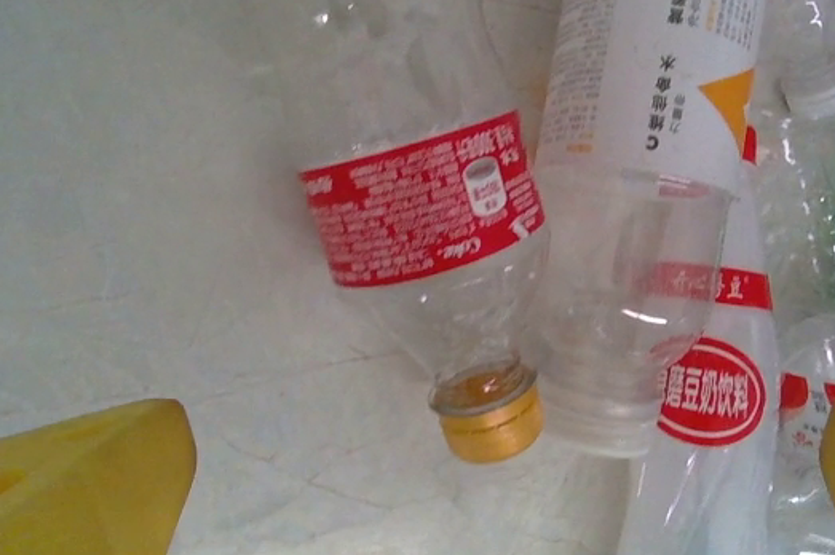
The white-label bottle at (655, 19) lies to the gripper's right.
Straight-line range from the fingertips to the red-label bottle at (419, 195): 0.065 meters.
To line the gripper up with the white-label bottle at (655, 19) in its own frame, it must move 0.039 meters up.
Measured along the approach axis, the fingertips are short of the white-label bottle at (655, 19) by 0.119 meters.
